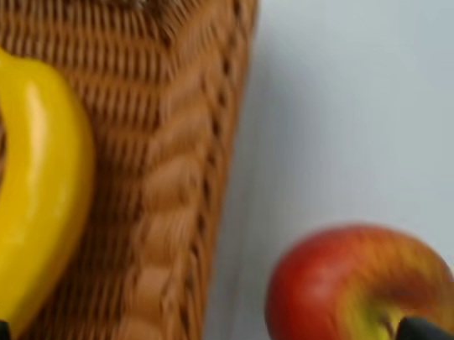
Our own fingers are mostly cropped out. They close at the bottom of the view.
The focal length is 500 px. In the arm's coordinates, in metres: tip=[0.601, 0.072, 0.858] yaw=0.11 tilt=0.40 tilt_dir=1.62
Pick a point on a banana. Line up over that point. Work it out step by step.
Banana: at (16, 262)
Spot straight below the gripper: (193, 295)
Error right in the image ~ -0.070 m
Error up in the image ~ 0.009 m
Image right, in the arm's axes = (cos(yaw), sin(yaw)) = (cos(0.11), sin(0.11)) = (0.994, 0.110)
Image up, in the arm's axes = (-sin(yaw), cos(yaw)) = (-0.110, 0.994)
Move = error right * image right + error up * image up = -0.070 * (0.994, 0.110) + 0.009 * (-0.110, 0.994) = (-0.071, 0.001) m
Target = tip + move = (0.601, 0.072) + (-0.071, 0.001) = (0.530, 0.073) m
Distance to move = sqrt((-0.071)**2 + 0.001**2) = 0.071 m
Lined up already (within 0.02 m)? 0.071 >= 0.02, so no
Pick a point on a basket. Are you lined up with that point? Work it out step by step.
Basket: at (154, 67)
Spot straight below the gripper: (193, 295)
Error right in the image ~ -0.015 m
Error up in the image ~ 0.104 m
Image right, in the arm's axes = (cos(yaw), sin(yaw)) = (cos(0.11), sin(0.11)) = (0.994, 0.110)
Image up, in the arm's axes = (-sin(yaw), cos(yaw)) = (-0.110, 0.994)
Move = error right * image right + error up * image up = -0.015 * (0.994, 0.110) + 0.104 * (-0.110, 0.994) = (-0.026, 0.102) m
Target = tip + move = (0.601, 0.072) + (-0.026, 0.102) = (0.575, 0.174) m
Distance to move = sqrt((-0.026)**2 + 0.102**2) = 0.105 m
Lined up (within 0.02 m)? 0.105 >= 0.02, so no
